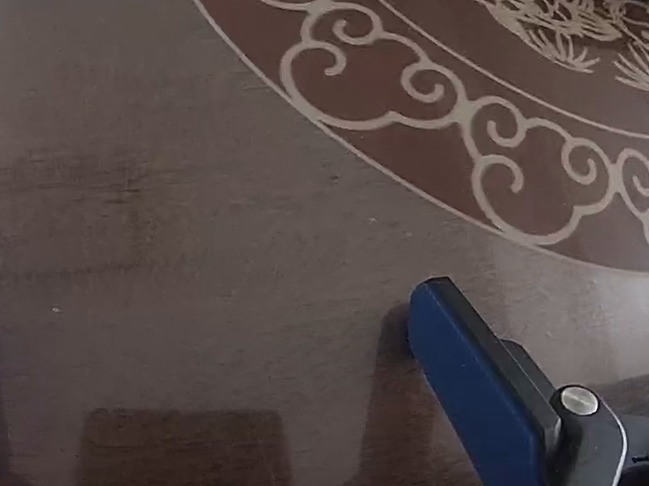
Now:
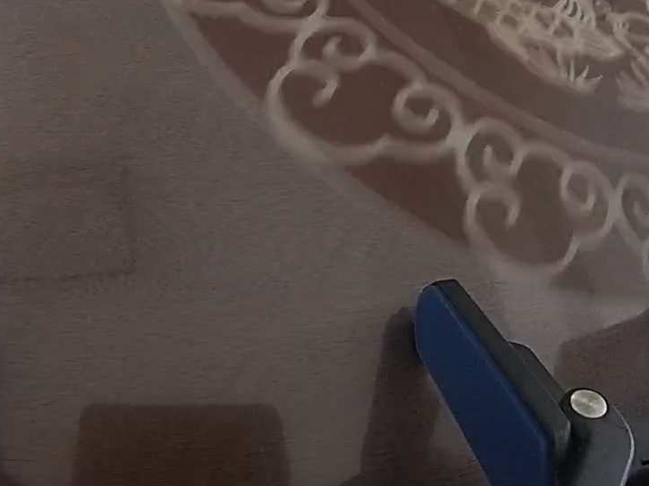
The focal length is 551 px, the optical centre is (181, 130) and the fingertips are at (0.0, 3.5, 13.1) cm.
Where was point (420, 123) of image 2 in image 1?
[426, 99]
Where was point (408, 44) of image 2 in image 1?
[413, 25]
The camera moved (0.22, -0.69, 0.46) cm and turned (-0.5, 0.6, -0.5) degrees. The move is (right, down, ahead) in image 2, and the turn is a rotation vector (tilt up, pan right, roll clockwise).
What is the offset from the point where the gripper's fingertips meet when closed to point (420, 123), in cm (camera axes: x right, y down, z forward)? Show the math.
In image 1: (426, 99)
Lens distortion: significant, but it mostly cancels in the depth
Corrected for the turn = (426, 99) rotated by (0.5, -0.6, 0.5) degrees = (420, 96)
Parallax in y = 96 - 123 = -27 px
Pixels from centre = 96 - 130 = -34 px
Depth = (focal length * move down - pixels from centre * move ahead) / parallax = (551 * (-0.69) - (-34) * 0.46) / (-27) = (-380.19 - (-15.64)) / (-27) = -364.55 / (-27) = 13.5 cm
Right of the camera ≈ 6.3 cm
Down from the camera ≈ -0.2 cm
From the fingertips = (right, down, depth) - fingertips = (6.3, -0.2, 13.5) - (0.0, 3.5, 13.1) = (6.3, -3.7, 0.4) cm
Between the fingers? no
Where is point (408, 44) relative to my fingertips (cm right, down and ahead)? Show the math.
In image 1: (413, 25)
Lens distortion: significant, but it mostly cancels in the depth
Corrected for the turn = (413, 25) rotated by (0.5, -0.6, 0.5) degrees = (408, 22)
Parallax in y = 22 - 44 = -22 px
Pixels from centre = 22 - 130 = -108 px
Depth = (focal length * move down - pixels from centre * move ahead) / parallax = (551 * (-0.69) - (-108) * 0.46) / (-22) = (-380.19 - (-49.68)) / (-22) = -330.51 / (-22) = 15.0 cm
Right of the camera ≈ 6.7 cm
Down from the camera ≈ -2.5 cm
From the fingertips = (right, down, depth) - fingertips = (6.7, -2.5, 15.0) - (0.0, 3.5, 13.1) = (6.7, -6.0, 1.9) cm
Between the fingers? no
